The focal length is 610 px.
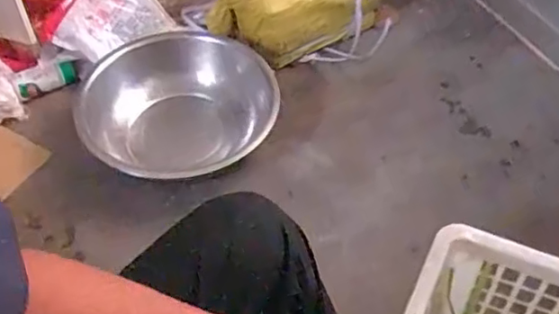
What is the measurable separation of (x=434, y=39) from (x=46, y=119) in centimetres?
88.0

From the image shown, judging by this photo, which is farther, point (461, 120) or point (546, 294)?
point (461, 120)

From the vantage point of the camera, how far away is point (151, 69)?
1203 mm

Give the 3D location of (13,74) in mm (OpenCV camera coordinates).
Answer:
(-538, -168, 1202)

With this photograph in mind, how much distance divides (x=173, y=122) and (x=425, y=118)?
50.9 cm

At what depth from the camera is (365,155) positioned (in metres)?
1.170

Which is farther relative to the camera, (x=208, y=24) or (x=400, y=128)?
(x=208, y=24)

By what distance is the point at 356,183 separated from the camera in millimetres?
1119

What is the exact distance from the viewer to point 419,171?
1.145 m

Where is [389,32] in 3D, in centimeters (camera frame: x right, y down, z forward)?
(24.6, -28.0, 138.1)

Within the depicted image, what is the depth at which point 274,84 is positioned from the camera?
1.178 m

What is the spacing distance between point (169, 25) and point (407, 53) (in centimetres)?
53.1

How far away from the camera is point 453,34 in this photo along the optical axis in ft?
4.681

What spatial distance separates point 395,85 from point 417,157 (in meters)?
0.209

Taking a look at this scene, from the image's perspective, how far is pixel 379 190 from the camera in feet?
3.634

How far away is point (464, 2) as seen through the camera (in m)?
1.473

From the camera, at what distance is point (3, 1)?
1149mm

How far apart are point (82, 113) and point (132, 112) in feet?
0.316

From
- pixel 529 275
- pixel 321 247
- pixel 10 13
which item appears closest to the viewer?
pixel 529 275

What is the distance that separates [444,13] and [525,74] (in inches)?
9.90

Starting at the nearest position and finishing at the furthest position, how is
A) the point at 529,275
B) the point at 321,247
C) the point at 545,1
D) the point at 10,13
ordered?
the point at 529,275 → the point at 321,247 → the point at 10,13 → the point at 545,1

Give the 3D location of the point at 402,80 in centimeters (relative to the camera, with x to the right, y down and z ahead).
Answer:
(26.4, -16.5, 132.2)

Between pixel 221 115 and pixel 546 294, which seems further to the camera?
pixel 221 115
